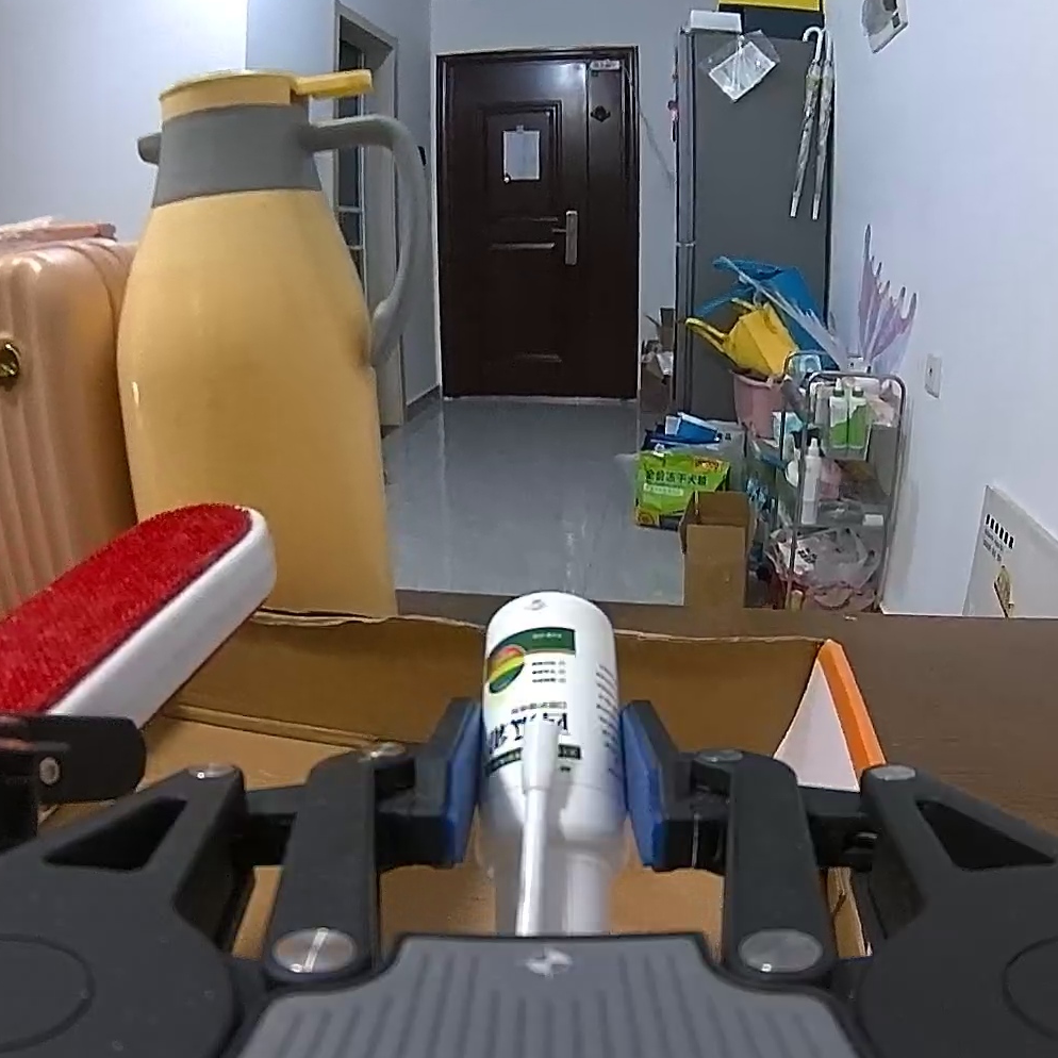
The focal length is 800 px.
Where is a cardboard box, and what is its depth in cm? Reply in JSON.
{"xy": [717, 519], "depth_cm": 205.9}
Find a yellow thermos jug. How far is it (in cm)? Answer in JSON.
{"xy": [250, 347], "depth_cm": 34.4}
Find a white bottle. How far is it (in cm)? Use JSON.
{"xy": [546, 645], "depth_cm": 14.6}
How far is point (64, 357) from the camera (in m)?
0.347
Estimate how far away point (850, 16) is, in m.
2.028
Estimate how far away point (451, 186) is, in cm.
437.1
